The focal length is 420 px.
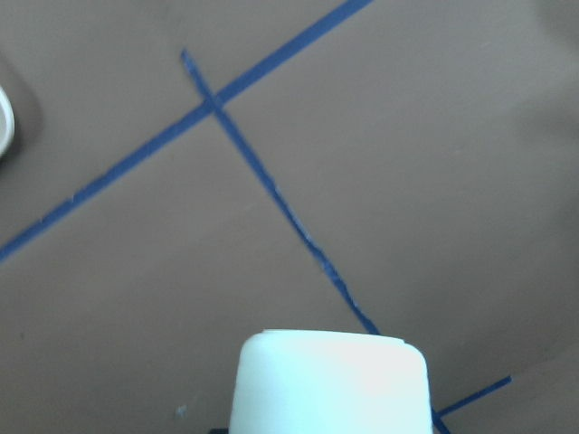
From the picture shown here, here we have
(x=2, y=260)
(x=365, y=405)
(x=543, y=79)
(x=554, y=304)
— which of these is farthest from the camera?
(x=554, y=304)

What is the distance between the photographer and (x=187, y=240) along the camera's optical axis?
35.2 centimetres

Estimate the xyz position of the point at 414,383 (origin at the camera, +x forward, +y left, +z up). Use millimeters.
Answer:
(120, -36, -47)

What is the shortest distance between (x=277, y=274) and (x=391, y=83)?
0.183 m

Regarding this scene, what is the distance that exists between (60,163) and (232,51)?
0.510 feet

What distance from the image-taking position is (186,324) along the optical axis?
38.7cm

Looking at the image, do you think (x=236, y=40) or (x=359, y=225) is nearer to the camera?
(x=236, y=40)

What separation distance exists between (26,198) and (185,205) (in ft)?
0.401

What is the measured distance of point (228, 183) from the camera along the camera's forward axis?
33.4 cm

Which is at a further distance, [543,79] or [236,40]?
[543,79]

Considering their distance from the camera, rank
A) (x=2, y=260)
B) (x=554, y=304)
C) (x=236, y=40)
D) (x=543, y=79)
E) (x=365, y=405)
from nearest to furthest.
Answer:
(x=365, y=405) → (x=236, y=40) → (x=543, y=79) → (x=2, y=260) → (x=554, y=304)

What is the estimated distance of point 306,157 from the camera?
32.9 centimetres

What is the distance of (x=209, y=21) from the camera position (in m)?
0.285

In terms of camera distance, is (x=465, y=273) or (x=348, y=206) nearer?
(x=348, y=206)

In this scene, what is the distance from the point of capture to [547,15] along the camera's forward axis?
0.297 metres

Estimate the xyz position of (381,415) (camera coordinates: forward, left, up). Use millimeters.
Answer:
(109, -24, -51)

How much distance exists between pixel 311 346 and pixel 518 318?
370mm

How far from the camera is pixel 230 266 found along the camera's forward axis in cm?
36.5

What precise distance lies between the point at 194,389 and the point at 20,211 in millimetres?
230

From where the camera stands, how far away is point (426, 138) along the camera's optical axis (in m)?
0.330

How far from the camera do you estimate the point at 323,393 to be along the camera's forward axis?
0.361ft

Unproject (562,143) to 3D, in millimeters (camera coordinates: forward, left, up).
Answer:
(339, -220, 62)

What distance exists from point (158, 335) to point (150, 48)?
0.816 feet
